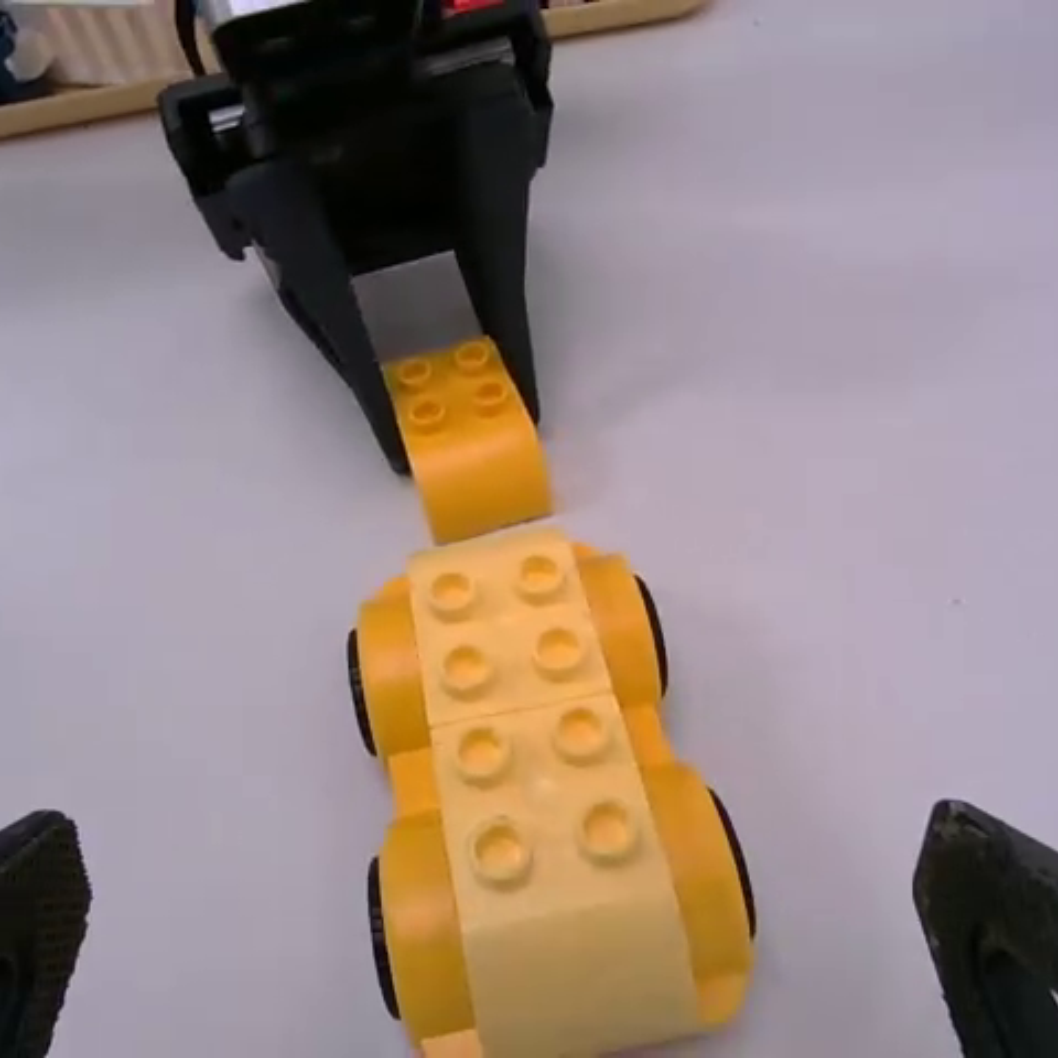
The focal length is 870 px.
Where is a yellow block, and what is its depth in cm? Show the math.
Location: (468, 428)
Endpoints: (408, 457), (530, 420)
Apparent span = √((530 − 408)² + (457 − 420)²) = 127 px
Actual span ≈ 3.2 cm
Distance from the camera = focal length × actual span ÷ apparent span = 870 × 3.2 ÷ 127 = 21.9 cm
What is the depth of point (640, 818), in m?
0.131
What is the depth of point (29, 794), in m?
0.185
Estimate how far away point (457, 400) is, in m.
0.223
